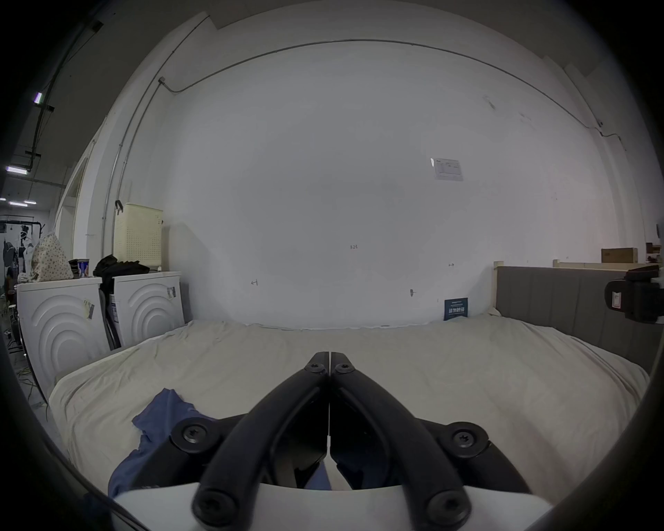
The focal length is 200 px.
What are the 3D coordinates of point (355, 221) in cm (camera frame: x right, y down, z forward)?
(13.6, -26.6, 114.3)

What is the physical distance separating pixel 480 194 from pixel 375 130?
2.783 feet

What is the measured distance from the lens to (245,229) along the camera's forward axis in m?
1.21

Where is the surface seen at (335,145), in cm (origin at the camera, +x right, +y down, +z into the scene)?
(1.9, -80.1, 114.0)

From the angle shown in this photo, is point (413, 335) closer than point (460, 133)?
Yes

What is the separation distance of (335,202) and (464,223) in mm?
847

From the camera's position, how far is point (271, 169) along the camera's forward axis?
1.18 metres

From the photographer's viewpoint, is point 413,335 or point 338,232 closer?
point 413,335

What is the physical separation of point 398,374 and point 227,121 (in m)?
2.01

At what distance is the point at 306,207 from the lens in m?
1.17

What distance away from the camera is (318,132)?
1.15 m

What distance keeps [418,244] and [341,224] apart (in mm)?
483

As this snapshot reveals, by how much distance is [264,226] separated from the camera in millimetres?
1197

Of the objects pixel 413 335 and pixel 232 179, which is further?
pixel 232 179

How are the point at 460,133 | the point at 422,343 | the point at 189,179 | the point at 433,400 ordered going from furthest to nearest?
the point at 189,179, the point at 460,133, the point at 422,343, the point at 433,400

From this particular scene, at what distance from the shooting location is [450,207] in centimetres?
108.3

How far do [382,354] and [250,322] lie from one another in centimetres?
90.7

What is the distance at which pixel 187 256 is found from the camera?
127.4 cm

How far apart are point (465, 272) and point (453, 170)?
2.283 feet

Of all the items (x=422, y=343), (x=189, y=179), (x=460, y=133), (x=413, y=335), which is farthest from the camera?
(x=189, y=179)

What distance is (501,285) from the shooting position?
910 mm

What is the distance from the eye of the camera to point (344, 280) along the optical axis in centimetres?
115.3

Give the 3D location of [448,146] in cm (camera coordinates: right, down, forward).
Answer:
(81.6, -84.7, 106.8)
